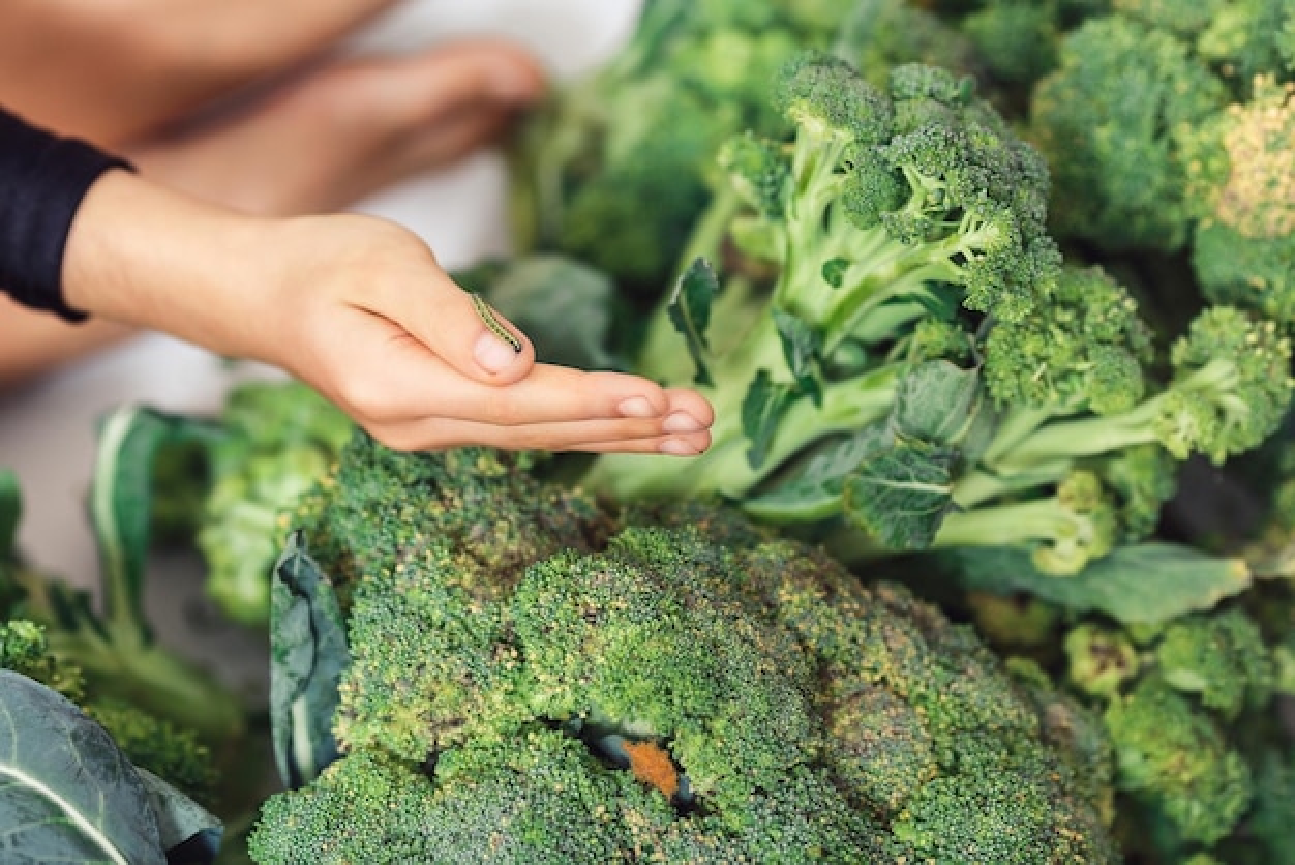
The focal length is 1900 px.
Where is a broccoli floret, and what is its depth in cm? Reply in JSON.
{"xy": [842, 267], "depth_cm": 58.3}
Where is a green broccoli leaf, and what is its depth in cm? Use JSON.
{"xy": [1109, 580], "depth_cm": 63.2}
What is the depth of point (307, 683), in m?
0.58
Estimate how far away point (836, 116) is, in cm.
55.5
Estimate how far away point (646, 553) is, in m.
0.57
